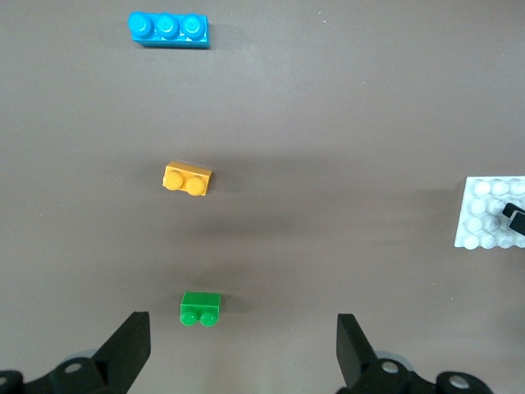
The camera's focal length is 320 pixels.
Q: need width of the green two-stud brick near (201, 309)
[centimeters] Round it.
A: 6 cm
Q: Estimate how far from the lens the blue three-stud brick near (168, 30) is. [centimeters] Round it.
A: 39 cm
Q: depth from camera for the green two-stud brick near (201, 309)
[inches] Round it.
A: 20 in
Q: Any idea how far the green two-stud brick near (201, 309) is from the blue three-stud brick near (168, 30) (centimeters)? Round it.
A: 41 cm
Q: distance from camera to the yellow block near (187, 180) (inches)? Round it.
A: 18 in
